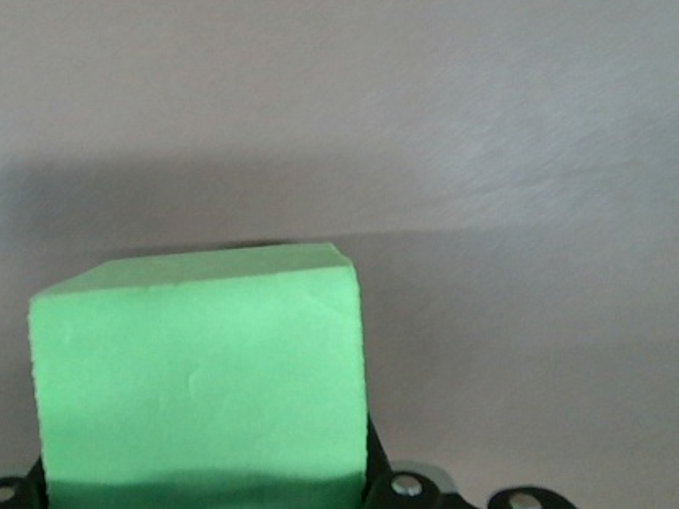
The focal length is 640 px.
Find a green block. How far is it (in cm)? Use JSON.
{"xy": [200, 377], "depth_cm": 10.9}
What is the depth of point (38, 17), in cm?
21.2
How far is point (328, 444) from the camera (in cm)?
11.1
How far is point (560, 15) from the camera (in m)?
0.198
